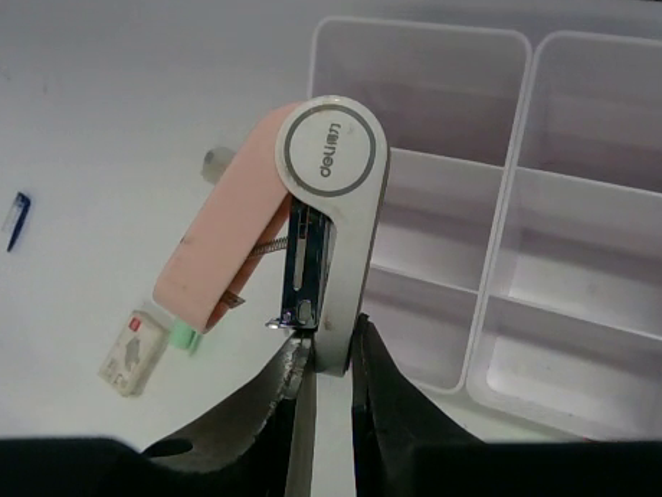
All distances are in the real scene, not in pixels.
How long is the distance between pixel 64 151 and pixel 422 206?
31.5cm

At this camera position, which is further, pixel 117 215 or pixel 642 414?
pixel 117 215

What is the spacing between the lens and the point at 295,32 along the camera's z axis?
41.8cm

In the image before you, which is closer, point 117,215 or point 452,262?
point 452,262

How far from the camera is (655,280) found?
0.294 m

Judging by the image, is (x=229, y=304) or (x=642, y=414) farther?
(x=642, y=414)

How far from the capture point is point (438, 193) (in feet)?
0.983

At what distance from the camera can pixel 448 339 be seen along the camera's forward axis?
13.05 inches

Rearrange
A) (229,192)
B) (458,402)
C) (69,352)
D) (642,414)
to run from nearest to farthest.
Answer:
1. (229,192)
2. (642,414)
3. (458,402)
4. (69,352)

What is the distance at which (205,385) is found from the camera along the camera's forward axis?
389 millimetres

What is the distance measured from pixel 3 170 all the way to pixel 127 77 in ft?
0.468

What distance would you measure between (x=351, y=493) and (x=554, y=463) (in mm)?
334

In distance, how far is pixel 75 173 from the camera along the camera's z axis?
471 millimetres

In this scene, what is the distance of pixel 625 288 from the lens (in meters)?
0.298

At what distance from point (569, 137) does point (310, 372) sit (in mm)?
235

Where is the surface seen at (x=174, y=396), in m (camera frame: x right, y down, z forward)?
(-0.108, 0.103, 0.396)

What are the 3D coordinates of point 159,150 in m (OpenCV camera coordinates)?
(-0.132, -0.075, 0.443)

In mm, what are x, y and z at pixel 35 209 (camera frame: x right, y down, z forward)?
(-245, -32, 480)

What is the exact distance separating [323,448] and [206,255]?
0.807 ft

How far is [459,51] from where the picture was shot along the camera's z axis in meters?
0.240

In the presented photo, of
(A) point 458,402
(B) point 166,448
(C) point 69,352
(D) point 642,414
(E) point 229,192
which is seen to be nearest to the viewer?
(B) point 166,448

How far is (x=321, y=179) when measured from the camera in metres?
0.127
